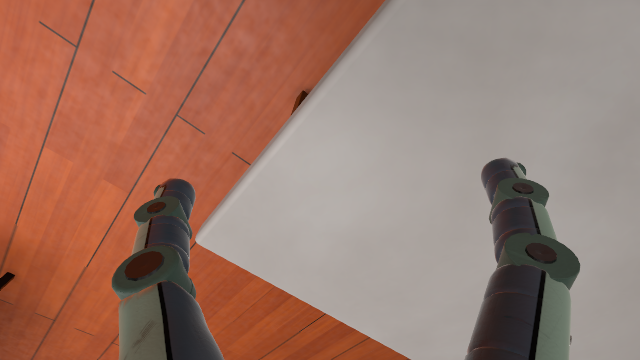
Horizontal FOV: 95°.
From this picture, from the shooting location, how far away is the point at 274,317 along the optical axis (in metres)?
1.913

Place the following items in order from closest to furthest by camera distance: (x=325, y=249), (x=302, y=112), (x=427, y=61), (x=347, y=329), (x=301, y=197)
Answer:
1. (x=427, y=61)
2. (x=302, y=112)
3. (x=301, y=197)
4. (x=325, y=249)
5. (x=347, y=329)

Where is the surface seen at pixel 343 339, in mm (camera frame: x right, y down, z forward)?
(160, 1084, 2019)

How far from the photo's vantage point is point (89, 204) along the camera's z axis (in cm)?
146.6

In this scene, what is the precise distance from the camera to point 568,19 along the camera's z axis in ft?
0.998

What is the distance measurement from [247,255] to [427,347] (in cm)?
44.0

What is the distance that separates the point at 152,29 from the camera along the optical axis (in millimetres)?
1035

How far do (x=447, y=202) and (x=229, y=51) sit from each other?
951mm

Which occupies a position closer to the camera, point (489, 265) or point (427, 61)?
point (427, 61)

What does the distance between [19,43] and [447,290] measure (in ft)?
5.196

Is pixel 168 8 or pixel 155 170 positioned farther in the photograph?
pixel 155 170

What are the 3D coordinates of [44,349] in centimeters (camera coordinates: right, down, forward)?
(-207.1, 127.4, 223.4)

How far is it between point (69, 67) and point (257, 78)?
70.7 centimetres

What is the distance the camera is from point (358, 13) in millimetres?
987

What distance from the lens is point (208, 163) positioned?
1.317m

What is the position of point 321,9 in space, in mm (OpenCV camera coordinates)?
(5, -565, 985)

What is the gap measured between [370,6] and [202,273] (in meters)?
1.573

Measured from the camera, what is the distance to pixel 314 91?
0.364m

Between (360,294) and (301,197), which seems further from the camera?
(360,294)

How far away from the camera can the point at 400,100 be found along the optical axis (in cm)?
35.5

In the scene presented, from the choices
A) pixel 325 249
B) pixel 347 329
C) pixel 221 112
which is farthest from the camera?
pixel 347 329

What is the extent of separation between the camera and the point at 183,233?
2.92 inches

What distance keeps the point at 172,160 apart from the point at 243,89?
1.571ft
